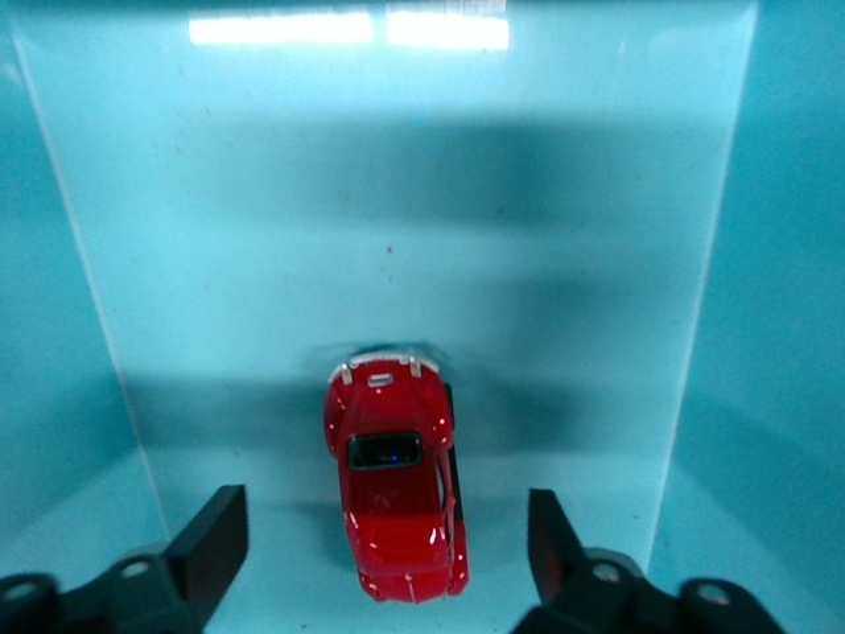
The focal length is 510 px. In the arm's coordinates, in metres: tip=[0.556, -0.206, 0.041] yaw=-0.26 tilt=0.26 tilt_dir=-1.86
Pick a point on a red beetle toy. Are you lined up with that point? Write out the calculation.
Red beetle toy: pixel (392, 488)
Spot straight below the gripper: (392, 501)
Offset right in the picture ≈ 0.000 m
Offset up in the picture ≈ 0.004 m
Picture right, in the arm's axes = (cos(yaw), sin(yaw)) = (cos(-0.26), sin(-0.26)) = (0.966, -0.257)
Picture up, in the arm's axes = (-sin(yaw), cos(yaw)) = (0.257, 0.966)
Move = offset right × picture right + offset up × picture up = 0.000 × (0.966, -0.257) + 0.004 × (0.257, 0.966) = (0.001, 0.004) m
Target = tip + move = (0.556, -0.206) + (0.001, 0.004) = (0.557, -0.202) m
Length of the move = √(0.001² + 0.004²) = 0.004 m
Lined up (within 0.02 m)? 0.004 < 0.02, so yes
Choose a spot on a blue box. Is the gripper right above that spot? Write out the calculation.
Blue box: pixel (396, 198)
Spot straight below the gripper: (392, 501)
Offset right in the picture ≈ 0.002 m
Offset up in the picture ≈ 0.091 m
Picture right, in the arm's axes = (cos(yaw), sin(yaw)) = (cos(-0.26), sin(-0.26)) = (0.966, -0.257)
Picture up, in the arm's axes = (-sin(yaw), cos(yaw)) = (0.257, 0.966)
Move = offset right × picture right + offset up × picture up = 0.002 × (0.966, -0.257) + 0.091 × (0.257, 0.966) = (0.025, 0.087) m
Target = tip + move = (0.556, -0.206) + (0.025, 0.087) = (0.581, -0.119) m
Length of the move = √(0.025² + 0.087²) = 0.091 m
Lined up (within 0.02 m)? 0.091 ≥ 0.02, so no
